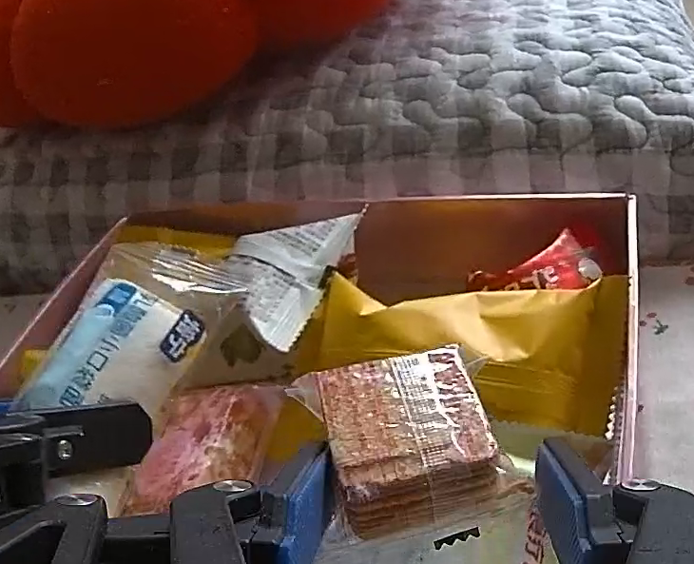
- How distant is the spot at pixel 75,251 from the spot at pixel 84,347? Report lengths in cm.
- A string stretched from the spot at pixel 84,347 to the spot at pixel 75,251 would measure 21.7 cm.
- Q: distance between the spot at pixel 39,206 and the spot at pixel 297,362? Report lengths in cm.
- The spot at pixel 297,362 lies at a distance from the spot at pixel 39,206 of about 23.6 cm.
- What distance is the spot at pixel 345,464 from the camera at? Report lengths in cm.
- The depth of the spot at pixel 345,464 is 12.9 cm.
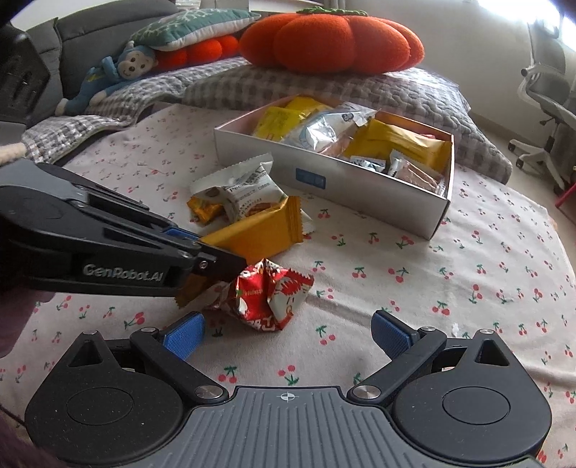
- How distant is the spot at pixel 151,253 from the spot at pixel 215,237? Report lengths in cm.
- A string stretched from the spot at pixel 215,237 to the spot at pixel 151,253 would measure 7.8 cm.
- Q: distance between the spot at pixel 332,162 and the spot at pixel 116,291? Report lengths in cm.
- The spot at pixel 116,291 lies at a distance from the spot at pixel 332,162 of about 19.9 cm.
- What distance is the spot at pixel 332,162 from the camera at? Report lengths in cm.
- The depth of the spot at pixel 332,162 is 22.6 cm.
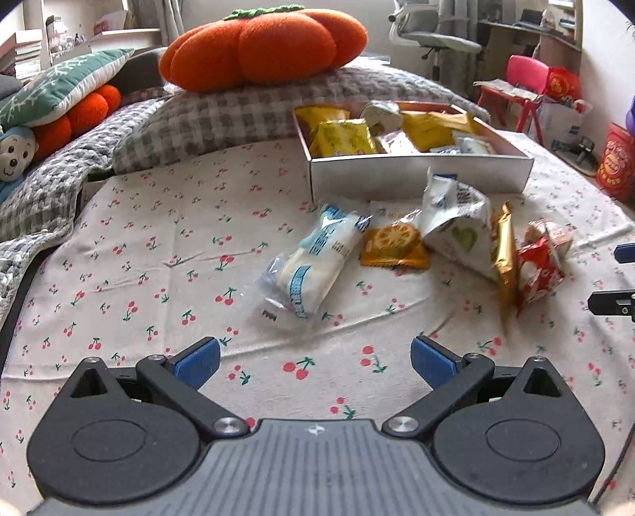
- How distant is the spot at pixel 310,65 from the spot at pixel 438,432? Report lengths in cm.
- A string stretched from the spot at pixel 438,432 to the spot at pixel 310,65 would measure 44.0 cm.
- Q: distance between the spot at pixel 164,59 and the spot at pixel 129,69? Report lengths in cm.
- The spot at pixel 129,69 lies at a distance from the spot at pixel 164,59 of about 35.9 cm.
- What distance is the spot at pixel 164,59 from the camera at? Report lengths in cm.
- The depth of the spot at pixel 164,59 is 36.9 cm.
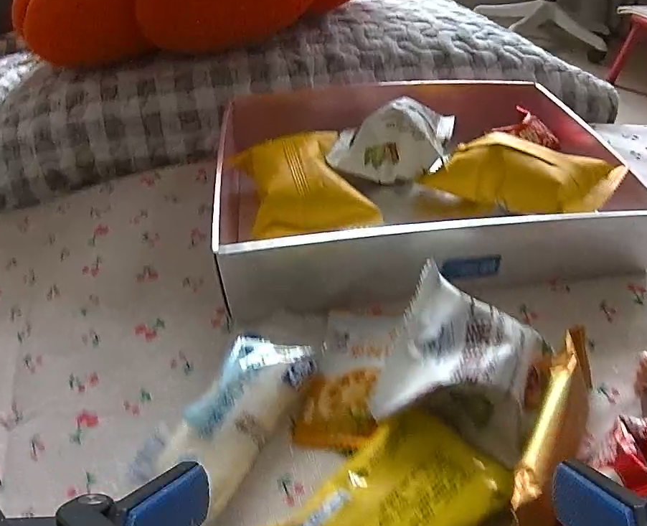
- How distant is the spot at pixel 194,124 from the spot at pixel 250,154? Report lengths in cm.
- A string stretched from the spot at pixel 250,154 to the spot at pixel 194,124 would measure 9.9 cm.
- Q: distance between the spot at pixel 574,50 and the spot at pixel 398,487? Report lengths in cm.
- The spot at pixel 398,487 lies at a distance from the spot at pixel 574,50 of about 196.3 cm.
- What distance is the spot at pixel 194,124 from the camera at? Report lengths in cm.
- The depth of the spot at pixel 194,124 is 41.3 cm.
